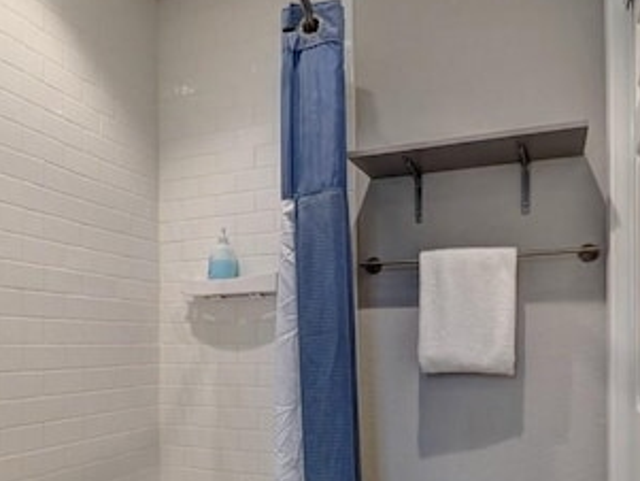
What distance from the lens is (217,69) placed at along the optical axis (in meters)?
2.28

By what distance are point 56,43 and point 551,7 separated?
1.55 metres

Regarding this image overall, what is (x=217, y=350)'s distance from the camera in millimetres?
2082

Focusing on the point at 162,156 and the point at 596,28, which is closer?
the point at 596,28

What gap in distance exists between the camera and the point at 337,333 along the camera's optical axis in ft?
5.18

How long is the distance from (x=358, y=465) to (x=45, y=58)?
159 centimetres

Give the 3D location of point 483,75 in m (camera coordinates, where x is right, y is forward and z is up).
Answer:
(0.52, 1.94, 0.50)

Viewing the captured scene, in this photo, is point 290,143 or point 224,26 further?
point 224,26

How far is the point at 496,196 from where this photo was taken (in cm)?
185

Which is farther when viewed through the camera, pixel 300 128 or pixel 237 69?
pixel 237 69

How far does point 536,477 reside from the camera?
165cm

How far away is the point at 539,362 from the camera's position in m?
1.72

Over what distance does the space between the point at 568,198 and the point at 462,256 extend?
37cm

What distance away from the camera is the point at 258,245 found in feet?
6.86

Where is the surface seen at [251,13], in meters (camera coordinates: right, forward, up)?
(-0.26, 2.27, 0.81)

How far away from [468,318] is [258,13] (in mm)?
1375

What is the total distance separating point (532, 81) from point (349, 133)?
1.95 feet

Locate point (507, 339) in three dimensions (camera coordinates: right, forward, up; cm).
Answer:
(55, 165, -30)

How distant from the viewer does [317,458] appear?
1.52m

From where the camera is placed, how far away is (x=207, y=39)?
2324mm

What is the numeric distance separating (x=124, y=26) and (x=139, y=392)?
1.36 meters
